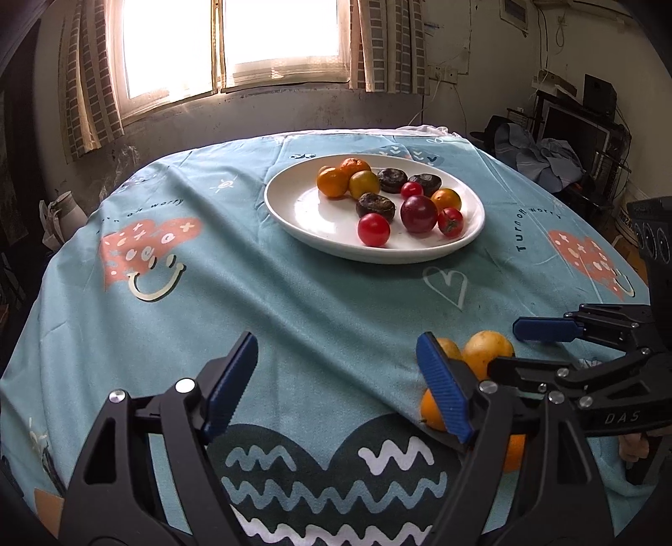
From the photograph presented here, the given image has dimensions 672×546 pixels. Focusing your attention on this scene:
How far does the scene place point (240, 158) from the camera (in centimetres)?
47.9

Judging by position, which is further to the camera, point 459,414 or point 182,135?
point 182,135

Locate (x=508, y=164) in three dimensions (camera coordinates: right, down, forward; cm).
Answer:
(73.5, -43.2, 86.1)

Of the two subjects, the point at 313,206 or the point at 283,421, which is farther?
the point at 313,206

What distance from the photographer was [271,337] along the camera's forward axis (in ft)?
0.564

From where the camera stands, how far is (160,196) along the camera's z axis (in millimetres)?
349

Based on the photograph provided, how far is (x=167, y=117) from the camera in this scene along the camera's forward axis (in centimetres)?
77.8

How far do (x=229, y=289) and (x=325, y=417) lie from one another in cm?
12.3

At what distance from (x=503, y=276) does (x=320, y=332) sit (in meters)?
0.183

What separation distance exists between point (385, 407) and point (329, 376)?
40 mm

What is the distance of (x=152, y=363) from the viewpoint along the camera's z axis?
0.146m

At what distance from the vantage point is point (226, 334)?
173 millimetres

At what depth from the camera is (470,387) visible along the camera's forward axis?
0.074m

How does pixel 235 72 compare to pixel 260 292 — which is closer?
pixel 260 292

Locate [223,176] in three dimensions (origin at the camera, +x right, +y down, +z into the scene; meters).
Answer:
(-0.184, -0.147, 0.377)

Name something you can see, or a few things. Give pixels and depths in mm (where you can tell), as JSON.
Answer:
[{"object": "white plate", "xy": [293, 219]}, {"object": "yellow fruit", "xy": [487, 350], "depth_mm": 130}, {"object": "light blue printed tablecloth", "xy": [251, 273], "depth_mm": 215}]

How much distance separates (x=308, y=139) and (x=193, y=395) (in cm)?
58.5

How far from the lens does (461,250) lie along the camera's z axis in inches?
9.59
